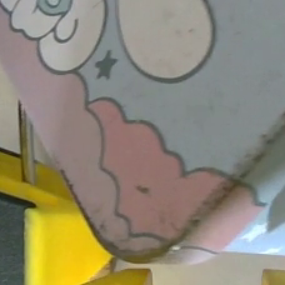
Which of point x=242, y=255 or point x=66, y=172 is the shorter distance from the camera? Answer: point x=66, y=172
Which of point x=78, y=245 or point x=104, y=234 is the shorter distance from the camera? Answer: point x=104, y=234
Which of point x=179, y=265 or point x=120, y=232 is the shorter distance from the camera? Answer: point x=120, y=232
how far away is point x=56, y=244 from the camera in this shot Answer: 14.5 centimetres
Next, the distance between point x=104, y=234 and point x=120, y=232. Answer: 0.4 centimetres
Distance, point x=242, y=255 to point x=78, y=245? Answer: 5.0 centimetres
